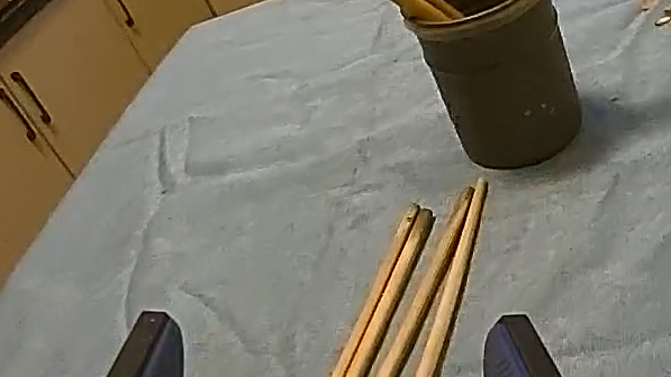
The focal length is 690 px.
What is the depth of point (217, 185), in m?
0.493
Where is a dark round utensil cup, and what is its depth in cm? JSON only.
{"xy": [500, 65], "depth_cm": 33.4}
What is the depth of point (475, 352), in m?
0.286
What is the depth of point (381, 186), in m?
0.411
